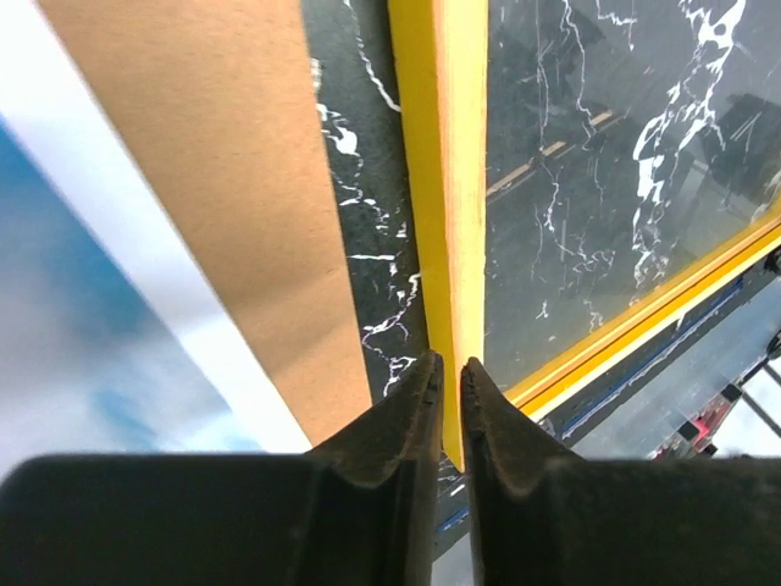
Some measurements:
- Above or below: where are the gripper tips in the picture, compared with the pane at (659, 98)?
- below
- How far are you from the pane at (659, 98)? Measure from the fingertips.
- roughly 15.0 centimetres
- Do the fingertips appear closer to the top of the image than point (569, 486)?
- yes
